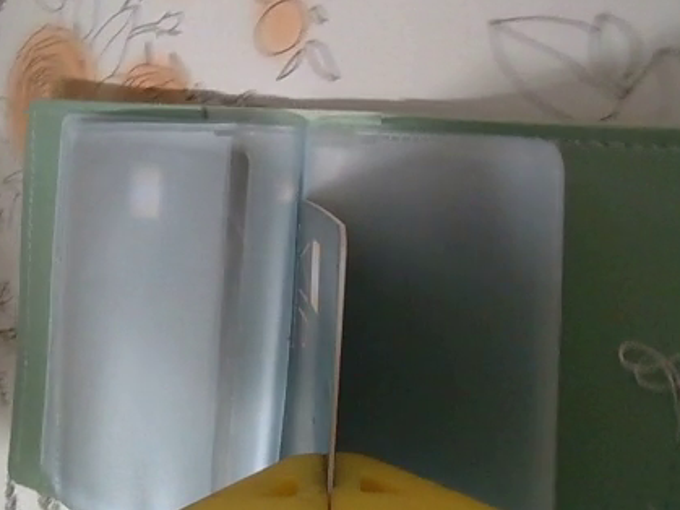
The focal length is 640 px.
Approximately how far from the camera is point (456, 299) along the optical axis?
110 mm

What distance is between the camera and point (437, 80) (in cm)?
11.5

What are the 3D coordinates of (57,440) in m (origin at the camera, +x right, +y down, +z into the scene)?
(-0.077, 0.051, 0.170)

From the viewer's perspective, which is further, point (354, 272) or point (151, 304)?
point (151, 304)

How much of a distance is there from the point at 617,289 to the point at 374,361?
43 millimetres

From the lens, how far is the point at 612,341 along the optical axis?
0.324ft

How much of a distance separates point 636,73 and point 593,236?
26 millimetres

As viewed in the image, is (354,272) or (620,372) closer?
(620,372)

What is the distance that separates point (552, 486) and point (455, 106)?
6.6 centimetres

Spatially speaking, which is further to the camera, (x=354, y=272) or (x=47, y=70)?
(x=47, y=70)

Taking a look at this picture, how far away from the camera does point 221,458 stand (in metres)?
0.137

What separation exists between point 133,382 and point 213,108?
6.8cm

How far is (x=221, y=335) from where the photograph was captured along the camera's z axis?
136 mm

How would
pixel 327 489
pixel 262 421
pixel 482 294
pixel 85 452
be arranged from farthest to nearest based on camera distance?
pixel 85 452 > pixel 262 421 > pixel 482 294 > pixel 327 489

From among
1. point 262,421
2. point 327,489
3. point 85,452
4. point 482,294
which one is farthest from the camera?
point 85,452

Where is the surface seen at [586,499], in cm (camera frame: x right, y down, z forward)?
(3.9, 3.9, 10.2)

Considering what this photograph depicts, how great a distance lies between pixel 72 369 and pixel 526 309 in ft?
0.393

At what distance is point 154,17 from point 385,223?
8.1 centimetres

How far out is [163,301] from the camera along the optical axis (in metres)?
0.144

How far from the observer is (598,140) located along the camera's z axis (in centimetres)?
10.0

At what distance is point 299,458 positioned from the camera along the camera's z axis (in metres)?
0.088

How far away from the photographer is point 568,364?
0.333 feet

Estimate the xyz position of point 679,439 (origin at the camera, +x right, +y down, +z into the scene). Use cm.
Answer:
(5.0, 2.7, 9.5)
